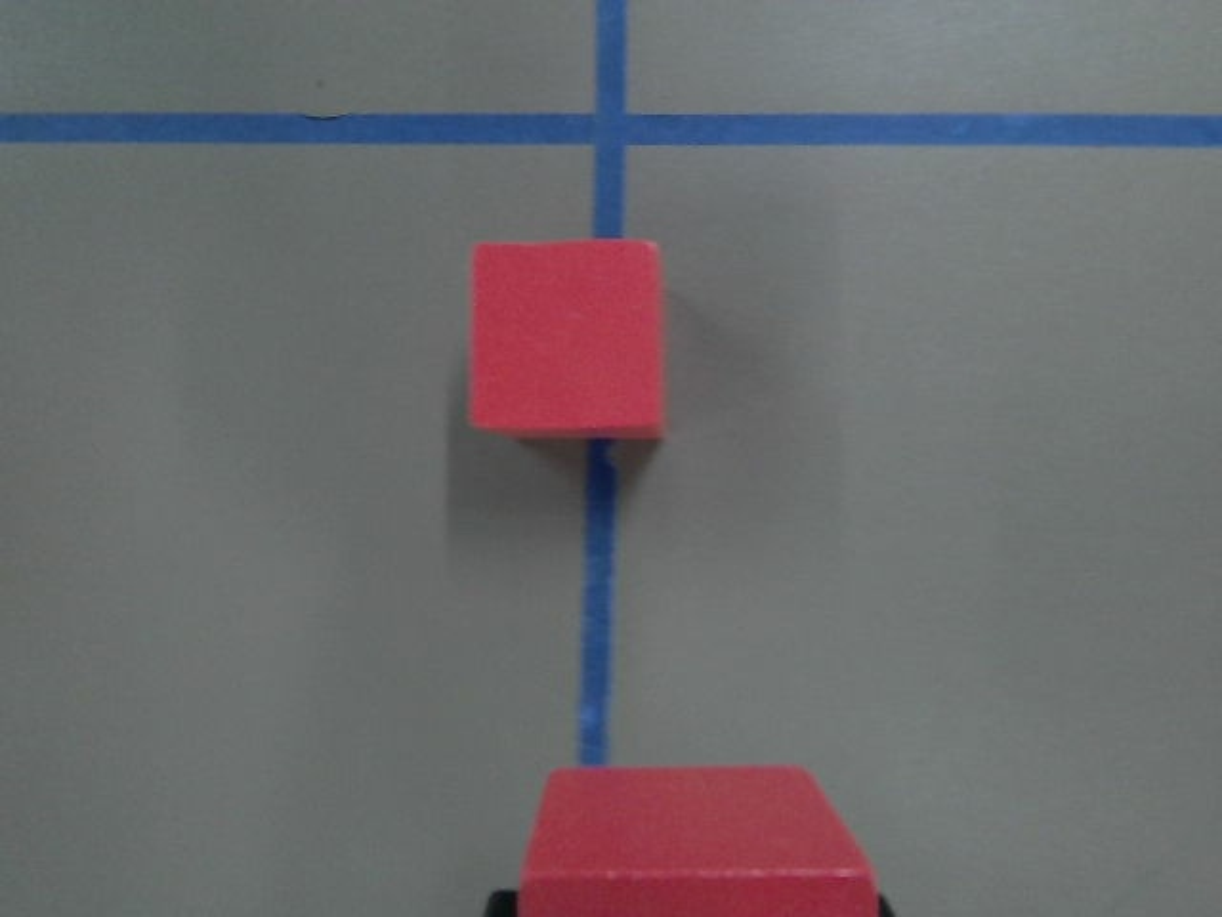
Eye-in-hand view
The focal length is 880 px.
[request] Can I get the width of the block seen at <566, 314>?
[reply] Close to 5.0 centimetres.
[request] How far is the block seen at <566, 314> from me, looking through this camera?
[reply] That's 23.3 centimetres.
